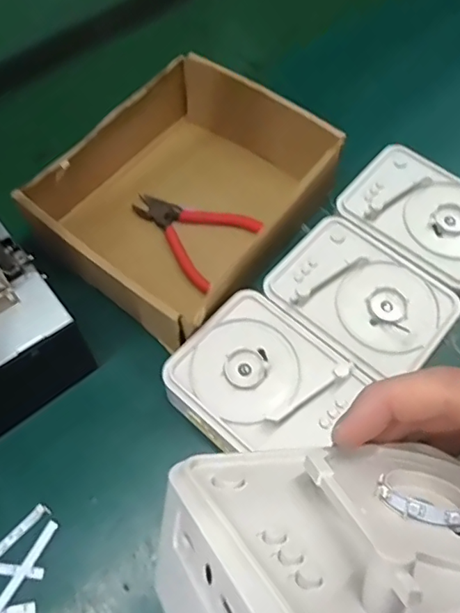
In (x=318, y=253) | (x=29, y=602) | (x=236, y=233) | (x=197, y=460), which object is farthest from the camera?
(x=236, y=233)

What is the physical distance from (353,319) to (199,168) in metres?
0.216

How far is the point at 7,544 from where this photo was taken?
0.345 meters

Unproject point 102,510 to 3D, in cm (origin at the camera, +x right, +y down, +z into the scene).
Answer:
(-8.6, 13.8, 35.5)

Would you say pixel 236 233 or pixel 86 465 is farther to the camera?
pixel 236 233

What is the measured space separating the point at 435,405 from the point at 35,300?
0.830 ft

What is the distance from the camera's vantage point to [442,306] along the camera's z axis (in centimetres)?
38.3

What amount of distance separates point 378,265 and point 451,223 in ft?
0.249

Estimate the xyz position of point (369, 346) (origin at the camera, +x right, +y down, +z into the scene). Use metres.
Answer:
(0.099, 0.028, 0.367)

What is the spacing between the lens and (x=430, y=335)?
1.227 ft

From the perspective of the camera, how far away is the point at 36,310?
33.5 centimetres

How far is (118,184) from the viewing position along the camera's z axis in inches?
18.93

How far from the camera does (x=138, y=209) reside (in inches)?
18.31

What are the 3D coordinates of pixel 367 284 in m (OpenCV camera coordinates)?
(0.103, -0.017, 0.389)

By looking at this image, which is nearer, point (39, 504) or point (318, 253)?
point (39, 504)

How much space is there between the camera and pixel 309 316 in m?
0.377

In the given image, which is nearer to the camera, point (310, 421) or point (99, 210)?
point (310, 421)

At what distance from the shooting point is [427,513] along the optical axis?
168 millimetres

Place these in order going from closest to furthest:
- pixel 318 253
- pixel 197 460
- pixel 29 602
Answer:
pixel 197 460
pixel 29 602
pixel 318 253

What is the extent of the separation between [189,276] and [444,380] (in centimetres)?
27.3

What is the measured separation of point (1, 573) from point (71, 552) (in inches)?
1.71

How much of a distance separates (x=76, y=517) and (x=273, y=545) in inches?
9.81

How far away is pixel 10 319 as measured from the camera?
0.332m
